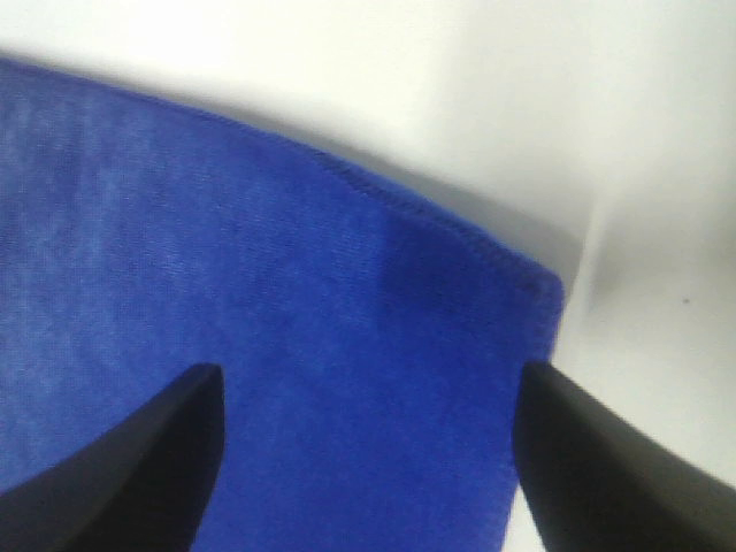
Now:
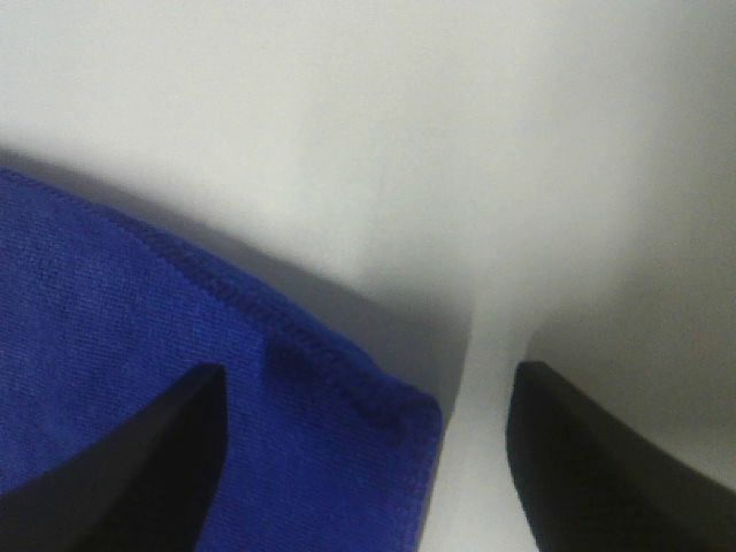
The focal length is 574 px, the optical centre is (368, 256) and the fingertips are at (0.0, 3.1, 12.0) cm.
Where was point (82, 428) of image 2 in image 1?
[250, 322]
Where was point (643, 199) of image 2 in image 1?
out of view
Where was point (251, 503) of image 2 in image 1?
[390, 378]
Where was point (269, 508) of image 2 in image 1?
[407, 382]
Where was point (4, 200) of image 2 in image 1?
[183, 136]
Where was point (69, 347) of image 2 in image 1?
[241, 255]
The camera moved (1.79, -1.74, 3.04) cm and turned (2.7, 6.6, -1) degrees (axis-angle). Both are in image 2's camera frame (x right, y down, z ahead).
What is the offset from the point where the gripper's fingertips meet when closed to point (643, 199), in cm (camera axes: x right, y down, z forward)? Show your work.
Match in image 1: out of view, so can't triangulate
Depth ≈ 12.3 cm
Right of the camera = (x - centre x) · depth / focal length = (643 - 368) · 12.3 / 574 = 5.9 cm
Down from the camera = (y - centre y) · depth / focal length = (199 - 256) · 12.3 / 574 = -1.2 cm
Offset = (right, down, depth) - fingertips = (5.9, -1.2, 12.3) - (0.0, 3.1, 12.0) = (5.9, -4.3, 0.3) cm
Between the fingers? no
